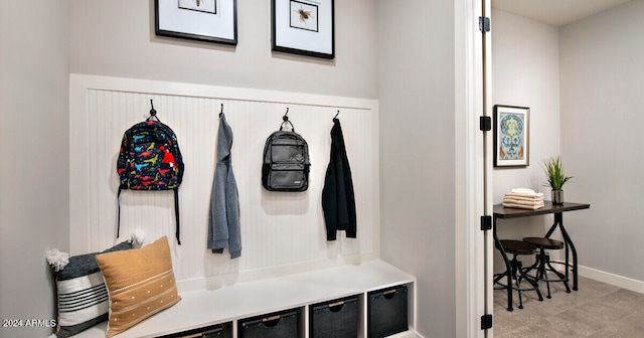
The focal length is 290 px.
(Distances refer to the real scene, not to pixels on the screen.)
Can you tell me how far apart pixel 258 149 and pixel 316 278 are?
1.11 metres

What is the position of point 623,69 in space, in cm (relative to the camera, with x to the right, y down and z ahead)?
(319, -105, 306)

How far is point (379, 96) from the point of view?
266 cm

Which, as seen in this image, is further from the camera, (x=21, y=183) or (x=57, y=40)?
(x=57, y=40)

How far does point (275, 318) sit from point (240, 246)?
0.56m

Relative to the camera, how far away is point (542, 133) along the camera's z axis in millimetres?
3508

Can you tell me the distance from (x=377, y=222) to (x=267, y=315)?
129 cm

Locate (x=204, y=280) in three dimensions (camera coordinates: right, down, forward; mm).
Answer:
(-847, 803, 2090)

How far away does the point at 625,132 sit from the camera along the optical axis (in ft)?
10.0

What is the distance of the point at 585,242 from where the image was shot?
3.43m

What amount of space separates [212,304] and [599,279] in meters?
4.08

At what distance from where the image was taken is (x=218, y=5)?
6.95 ft

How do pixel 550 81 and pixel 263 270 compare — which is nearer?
pixel 263 270

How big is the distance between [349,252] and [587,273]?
3003 millimetres

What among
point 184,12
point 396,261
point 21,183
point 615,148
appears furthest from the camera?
point 615,148

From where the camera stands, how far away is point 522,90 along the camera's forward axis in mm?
3340

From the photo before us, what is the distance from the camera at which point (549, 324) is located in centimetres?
240

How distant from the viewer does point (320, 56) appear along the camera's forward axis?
244 cm

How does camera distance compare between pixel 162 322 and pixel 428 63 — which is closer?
pixel 162 322

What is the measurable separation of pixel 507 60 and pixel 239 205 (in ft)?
10.6

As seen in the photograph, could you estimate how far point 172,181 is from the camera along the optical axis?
198 cm

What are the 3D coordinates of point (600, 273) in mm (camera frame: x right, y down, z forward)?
(3124, 1170, 3250)

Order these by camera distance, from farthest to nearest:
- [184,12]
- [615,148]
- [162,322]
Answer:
1. [615,148]
2. [184,12]
3. [162,322]
